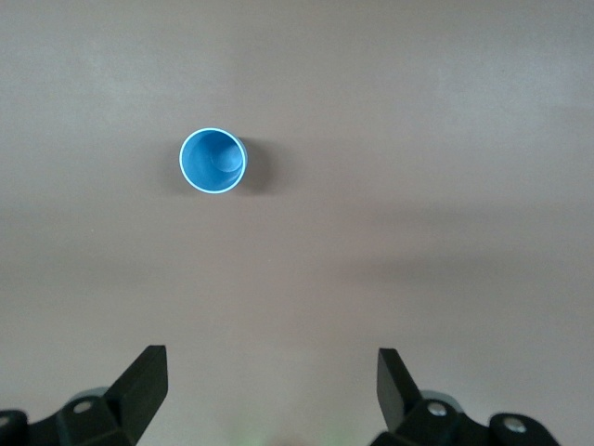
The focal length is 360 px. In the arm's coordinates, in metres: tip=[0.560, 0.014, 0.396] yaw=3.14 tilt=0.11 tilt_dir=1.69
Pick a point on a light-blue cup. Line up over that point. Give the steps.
Light-blue cup: pixel (213, 155)
Where the gripper would land: (286, 205)
Offset right in the picture ≈ -0.105 m
Offset up in the picture ≈ 0.079 m
Picture right, in the arm's axes = (cos(yaw), sin(yaw)) = (cos(3.14), sin(3.14)) = (-1.000, 0.002)
Picture up, in the arm's axes = (-sin(yaw), cos(yaw)) = (-0.002, -1.000)
Move = offset right × picture right + offset up × picture up = -0.105 × (-1.000, 0.002) + 0.079 × (-0.002, -1.000) = (0.105, -0.079) m
New position = tip + move = (0.560, 0.014) + (0.105, -0.079) = (0.665, -0.065) m
Distance to move = √(0.105² + (-0.079)²) = 0.131 m
Already lined up (within 0.02 m)? 0.131 ≥ 0.02, so no
